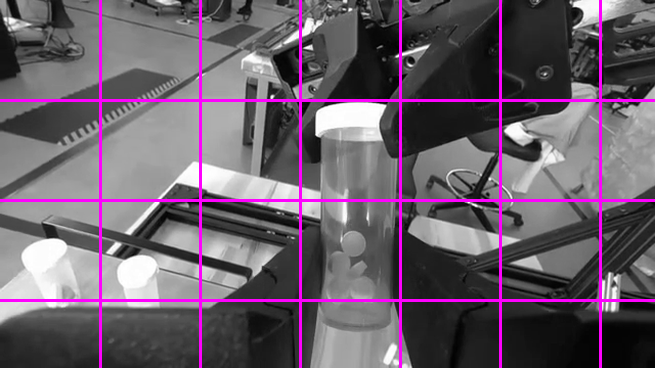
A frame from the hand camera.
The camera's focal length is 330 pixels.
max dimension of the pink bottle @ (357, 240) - 6.5 cm.
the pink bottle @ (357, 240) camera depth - 9.6 cm.
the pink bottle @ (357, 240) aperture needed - 2.2 cm.
